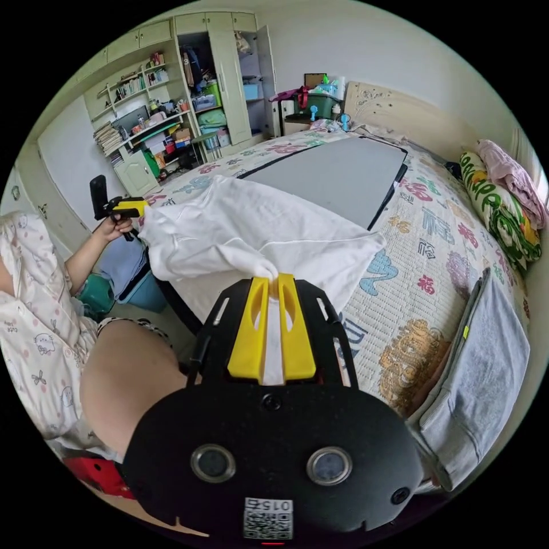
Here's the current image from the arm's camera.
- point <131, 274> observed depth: 87.0 centimeters
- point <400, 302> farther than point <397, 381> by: 10.5 centimeters
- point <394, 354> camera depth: 30.7 centimeters
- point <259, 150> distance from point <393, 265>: 133.5 centimeters
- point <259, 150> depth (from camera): 109.6 centimeters
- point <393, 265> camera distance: 43.3 centimeters
